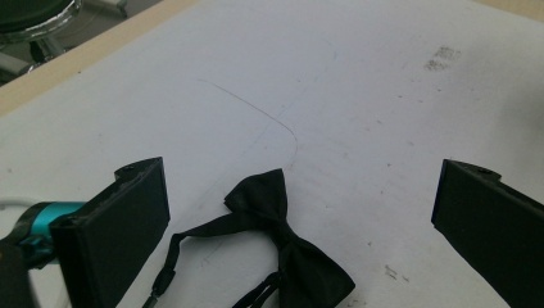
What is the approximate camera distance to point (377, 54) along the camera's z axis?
303 mm

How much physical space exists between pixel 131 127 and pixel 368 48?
25.9cm

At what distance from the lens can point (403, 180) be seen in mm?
218

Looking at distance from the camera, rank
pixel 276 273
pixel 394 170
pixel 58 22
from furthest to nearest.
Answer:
pixel 58 22 > pixel 394 170 > pixel 276 273

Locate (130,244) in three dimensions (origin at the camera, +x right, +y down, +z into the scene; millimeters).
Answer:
(-35, 23, 69)

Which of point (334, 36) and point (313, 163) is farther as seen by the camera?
point (334, 36)

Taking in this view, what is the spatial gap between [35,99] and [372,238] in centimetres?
32.7

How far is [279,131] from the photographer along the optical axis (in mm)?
245

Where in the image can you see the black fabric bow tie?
[282,240]

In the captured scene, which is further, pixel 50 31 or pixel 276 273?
pixel 50 31

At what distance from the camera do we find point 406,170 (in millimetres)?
224

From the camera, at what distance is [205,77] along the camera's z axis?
283 millimetres

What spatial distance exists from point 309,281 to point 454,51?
297mm

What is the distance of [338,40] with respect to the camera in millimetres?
316

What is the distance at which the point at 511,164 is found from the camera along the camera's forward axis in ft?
0.743

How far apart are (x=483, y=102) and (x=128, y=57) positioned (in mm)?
365

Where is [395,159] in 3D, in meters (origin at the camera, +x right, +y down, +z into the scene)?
(0.103, 0.006, 0.229)

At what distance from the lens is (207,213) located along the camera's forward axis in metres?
0.204
